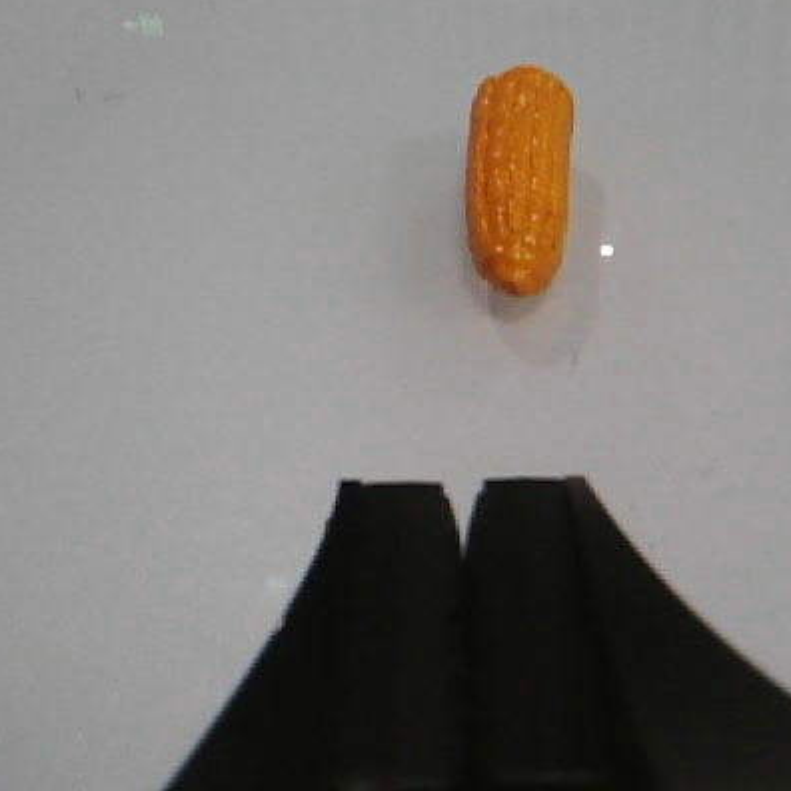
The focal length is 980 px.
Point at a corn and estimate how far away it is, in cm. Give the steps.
Pixel: (524, 110)
Edge pixels: (466, 178), (567, 182)
Size in pixels = √((567 - 466)² + (182 - 178)²) = 101 px
True size ≈ 4.0 cm
Depth = focal length × true size / size in pixels = 980 × 4.0 / 101 = 38.8 cm
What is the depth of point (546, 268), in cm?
36.1
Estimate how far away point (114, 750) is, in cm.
25.0
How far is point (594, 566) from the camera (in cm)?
9.5
